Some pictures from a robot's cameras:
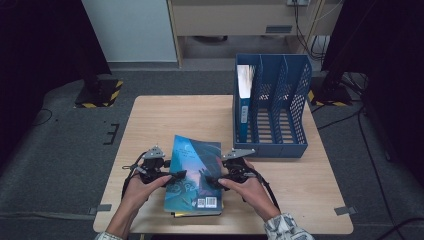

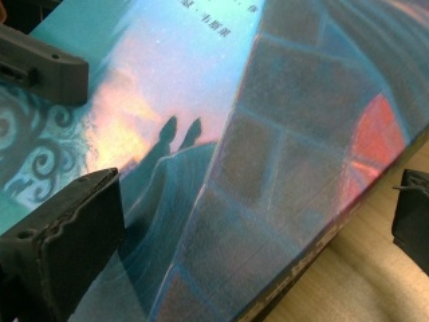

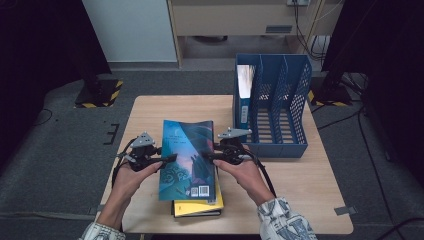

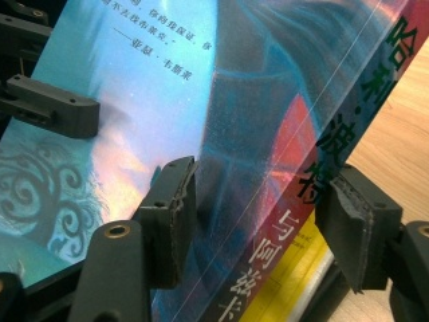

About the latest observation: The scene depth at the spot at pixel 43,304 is 0.060 m.
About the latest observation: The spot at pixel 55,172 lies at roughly 0.162 m from the camera.
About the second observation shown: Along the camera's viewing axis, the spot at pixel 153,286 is 0.101 m out.
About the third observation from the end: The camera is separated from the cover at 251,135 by 0.107 m.
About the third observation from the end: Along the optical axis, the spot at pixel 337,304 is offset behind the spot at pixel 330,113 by 0.029 m.
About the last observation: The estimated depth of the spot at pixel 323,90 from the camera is 0.080 m.
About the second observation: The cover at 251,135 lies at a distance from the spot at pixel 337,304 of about 0.088 m.
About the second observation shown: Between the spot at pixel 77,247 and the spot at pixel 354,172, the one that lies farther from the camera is the spot at pixel 354,172.
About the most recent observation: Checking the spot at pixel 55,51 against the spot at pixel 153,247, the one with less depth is the spot at pixel 153,247.
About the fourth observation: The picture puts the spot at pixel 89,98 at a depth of 0.146 m.
